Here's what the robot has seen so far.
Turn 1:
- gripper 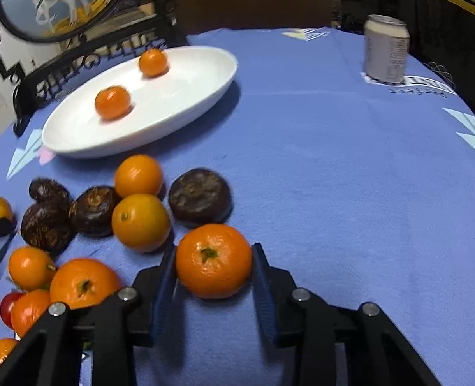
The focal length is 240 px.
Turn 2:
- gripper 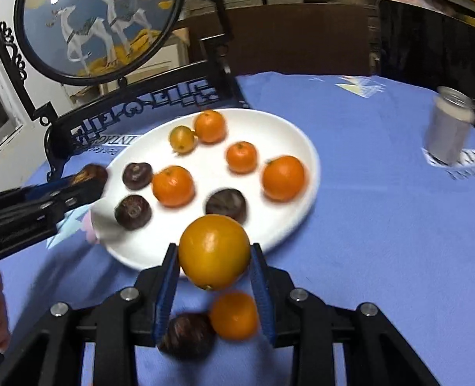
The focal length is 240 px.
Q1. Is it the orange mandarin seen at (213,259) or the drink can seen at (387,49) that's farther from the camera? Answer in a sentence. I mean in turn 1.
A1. Looking at the orange mandarin seen at (213,259) and the drink can seen at (387,49), the one further back is the drink can.

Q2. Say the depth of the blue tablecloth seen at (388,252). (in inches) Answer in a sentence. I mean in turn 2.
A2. The blue tablecloth seen at (388,252) sits 7.1 inches from the camera.

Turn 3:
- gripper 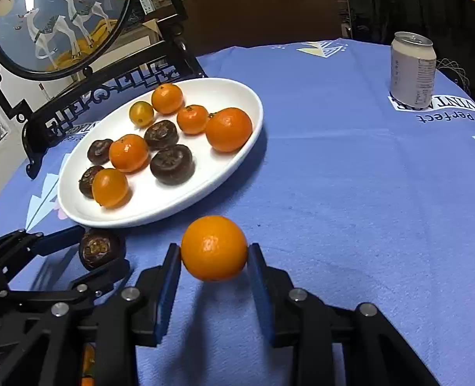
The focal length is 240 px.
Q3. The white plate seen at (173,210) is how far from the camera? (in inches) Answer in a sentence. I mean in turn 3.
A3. The estimated depth of the white plate seen at (173,210) from the camera is 7.0 inches.

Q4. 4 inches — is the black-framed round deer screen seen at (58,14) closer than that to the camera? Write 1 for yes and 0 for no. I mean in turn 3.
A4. 0

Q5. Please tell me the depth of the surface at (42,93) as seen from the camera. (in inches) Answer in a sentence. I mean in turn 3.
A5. The camera sees the surface at (42,93) at a depth of 37.9 inches.

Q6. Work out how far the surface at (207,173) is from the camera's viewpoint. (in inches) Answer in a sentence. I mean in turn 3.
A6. From the look of it, the surface at (207,173) is 8.7 inches from the camera.

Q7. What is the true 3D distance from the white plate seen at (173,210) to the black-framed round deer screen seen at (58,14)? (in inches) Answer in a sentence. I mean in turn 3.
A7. The white plate seen at (173,210) and the black-framed round deer screen seen at (58,14) sit about 15.9 inches from each other.

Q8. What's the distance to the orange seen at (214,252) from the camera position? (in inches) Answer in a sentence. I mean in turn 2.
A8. From the look of it, the orange seen at (214,252) is 4.3 inches from the camera.

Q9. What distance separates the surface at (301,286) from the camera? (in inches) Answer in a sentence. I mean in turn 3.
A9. From the lens, the surface at (301,286) is about 5.7 inches away.

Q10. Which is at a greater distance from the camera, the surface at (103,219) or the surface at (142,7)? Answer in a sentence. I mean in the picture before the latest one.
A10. Of the surface at (103,219) and the surface at (142,7), the one sitting further away is the surface at (142,7).

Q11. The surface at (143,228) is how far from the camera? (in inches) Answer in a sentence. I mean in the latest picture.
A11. Relative to the camera, the surface at (143,228) sits at a depth of 8.0 inches.

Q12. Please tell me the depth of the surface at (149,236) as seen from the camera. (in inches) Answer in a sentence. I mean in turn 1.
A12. From where the picture was taken, the surface at (149,236) is about 5.0 inches away.

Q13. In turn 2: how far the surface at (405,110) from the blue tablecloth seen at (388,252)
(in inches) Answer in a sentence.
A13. The vector from the surface at (405,110) to the blue tablecloth seen at (388,252) has a length of 11.3 inches.

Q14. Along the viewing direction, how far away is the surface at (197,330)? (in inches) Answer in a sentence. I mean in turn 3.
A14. Along the camera's viewing axis, the surface at (197,330) is 5.5 inches out.

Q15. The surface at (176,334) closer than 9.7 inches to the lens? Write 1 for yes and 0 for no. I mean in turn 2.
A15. 1

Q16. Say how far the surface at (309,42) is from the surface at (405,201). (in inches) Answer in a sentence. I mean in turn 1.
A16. The distance of the surface at (309,42) from the surface at (405,201) is about 14.3 inches.

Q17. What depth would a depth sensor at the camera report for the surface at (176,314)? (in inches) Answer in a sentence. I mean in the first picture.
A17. Seen from the camera, the surface at (176,314) lies at a depth of 4.6 inches.

